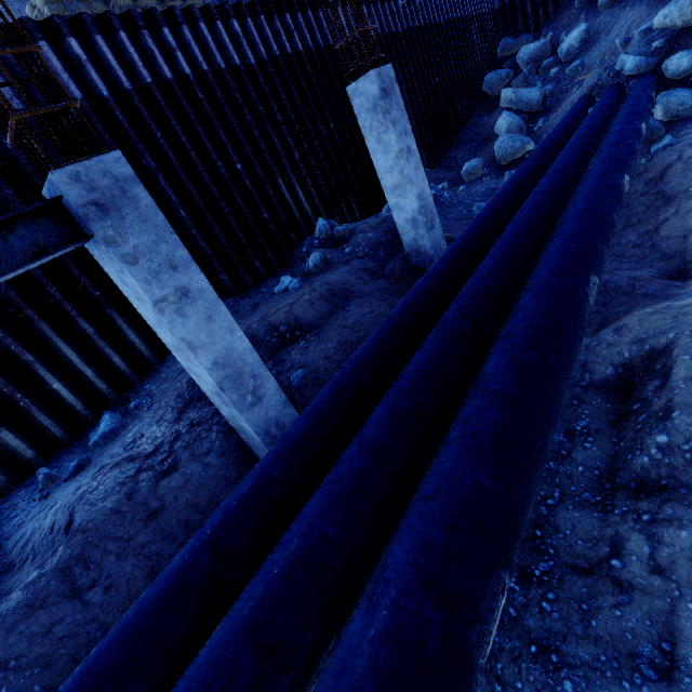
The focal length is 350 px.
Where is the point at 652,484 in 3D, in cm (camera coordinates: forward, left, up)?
(339, -300, -136)

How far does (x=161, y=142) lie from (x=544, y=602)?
9.76 metres

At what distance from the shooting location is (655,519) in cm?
312

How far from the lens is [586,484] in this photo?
3.78 metres

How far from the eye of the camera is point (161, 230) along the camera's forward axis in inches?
133

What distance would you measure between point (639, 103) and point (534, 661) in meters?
11.3

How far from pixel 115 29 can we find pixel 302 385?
7950mm

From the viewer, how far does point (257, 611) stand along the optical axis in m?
2.07

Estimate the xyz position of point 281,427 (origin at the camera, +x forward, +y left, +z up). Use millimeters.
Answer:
(4453, 828, -1051)

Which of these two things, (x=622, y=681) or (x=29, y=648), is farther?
(x=29, y=648)

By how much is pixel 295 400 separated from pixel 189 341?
2211 mm

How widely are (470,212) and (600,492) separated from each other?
836 centimetres

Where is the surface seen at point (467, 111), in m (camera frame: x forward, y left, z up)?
(17.59, -6.19, 11.90)

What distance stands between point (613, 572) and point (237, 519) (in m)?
3.28

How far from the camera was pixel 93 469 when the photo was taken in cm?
532

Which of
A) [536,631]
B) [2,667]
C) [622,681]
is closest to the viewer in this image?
[622,681]

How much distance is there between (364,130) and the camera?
20.6 feet

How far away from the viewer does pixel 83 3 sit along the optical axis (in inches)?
288

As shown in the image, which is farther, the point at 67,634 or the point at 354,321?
the point at 354,321

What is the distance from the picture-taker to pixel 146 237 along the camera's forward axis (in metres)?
3.29

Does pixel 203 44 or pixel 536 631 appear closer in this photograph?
pixel 536 631

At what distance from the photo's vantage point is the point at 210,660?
77.1 inches

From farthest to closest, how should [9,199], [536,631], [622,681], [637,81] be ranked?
[637,81] → [9,199] → [536,631] → [622,681]
